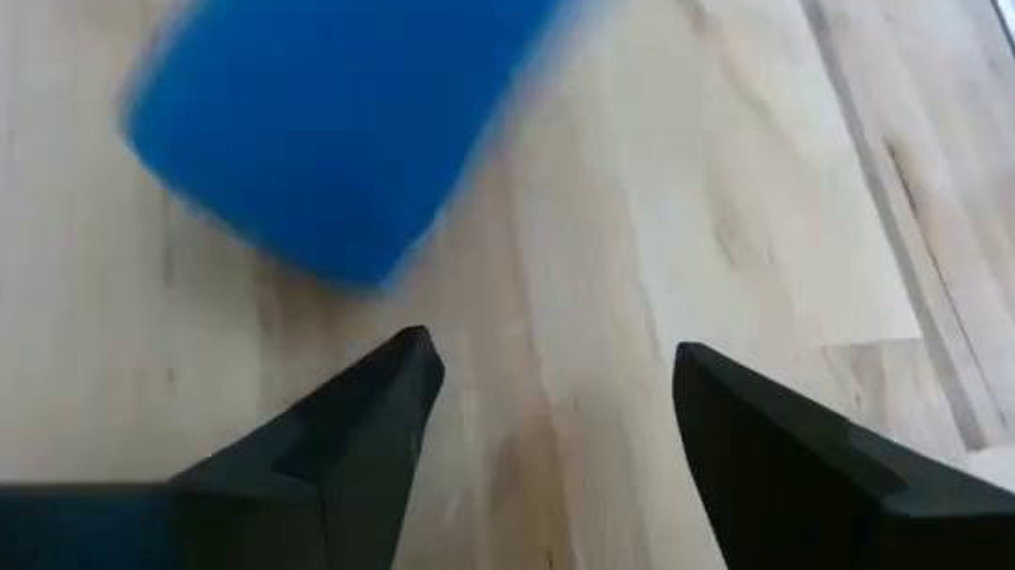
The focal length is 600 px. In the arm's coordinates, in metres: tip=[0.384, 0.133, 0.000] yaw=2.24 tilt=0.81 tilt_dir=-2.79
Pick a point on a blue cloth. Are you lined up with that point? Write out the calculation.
Blue cloth: pixel (321, 88)
Spot straight below the gripper: (535, 372)
Error right in the picture: about -0.046 m
Error up in the picture: about 0.026 m
Picture right, in the arm's axes = (cos(yaw), sin(yaw)) = (cos(2.24), sin(2.24)) = (-0.620, 0.784)
Picture up, in the arm's axes = (-sin(yaw), cos(yaw)) = (-0.784, -0.620)
Move = error right * picture right + error up * picture up = -0.046 * (-0.620, 0.784) + 0.026 * (-0.784, -0.620) = (0.008, -0.052) m
Target = tip + move = (0.384, 0.133) + (0.008, -0.052) = (0.392, 0.081) m
Distance to move = sqrt(0.008^2 + (-0.052)^2) = 0.053 m
Lined up (within 0.02 m)? 0.053 >= 0.02, so no
